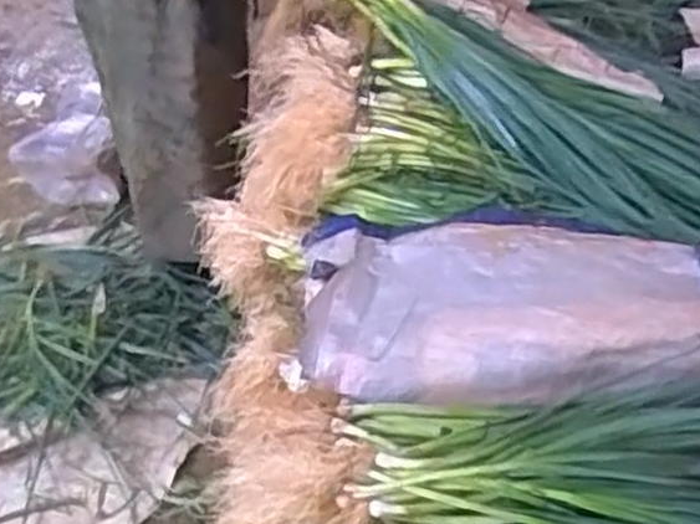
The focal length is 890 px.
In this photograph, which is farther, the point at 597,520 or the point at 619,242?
the point at 619,242

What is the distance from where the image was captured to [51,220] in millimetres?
2300

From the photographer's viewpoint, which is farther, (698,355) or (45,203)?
(45,203)

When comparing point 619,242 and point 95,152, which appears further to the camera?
point 95,152

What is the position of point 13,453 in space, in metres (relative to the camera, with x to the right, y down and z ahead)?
(-0.627, 0.357, 1.661)

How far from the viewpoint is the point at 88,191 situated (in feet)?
7.32

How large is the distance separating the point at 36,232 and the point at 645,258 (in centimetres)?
159.3

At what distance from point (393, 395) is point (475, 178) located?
16.05 inches

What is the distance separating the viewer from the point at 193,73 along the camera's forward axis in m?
1.56

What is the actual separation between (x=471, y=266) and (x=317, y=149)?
286 millimetres

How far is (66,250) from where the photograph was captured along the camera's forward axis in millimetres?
2050

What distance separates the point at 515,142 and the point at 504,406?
0.43 meters

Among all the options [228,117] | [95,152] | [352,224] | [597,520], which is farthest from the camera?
[95,152]

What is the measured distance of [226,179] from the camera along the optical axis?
4.448ft

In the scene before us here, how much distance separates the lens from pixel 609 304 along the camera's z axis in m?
1.13

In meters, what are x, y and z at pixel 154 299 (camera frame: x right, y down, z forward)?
(-0.416, 0.081, 1.902)

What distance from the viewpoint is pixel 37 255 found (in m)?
2.05

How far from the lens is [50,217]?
7.554 ft

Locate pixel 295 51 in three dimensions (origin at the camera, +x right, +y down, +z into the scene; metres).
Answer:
(-0.083, -0.319, 1.348)

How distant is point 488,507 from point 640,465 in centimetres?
15.9

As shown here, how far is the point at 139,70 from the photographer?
1539 mm

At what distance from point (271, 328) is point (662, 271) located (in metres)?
0.51

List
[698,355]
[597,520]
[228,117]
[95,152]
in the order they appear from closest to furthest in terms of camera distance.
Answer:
[597,520], [698,355], [228,117], [95,152]
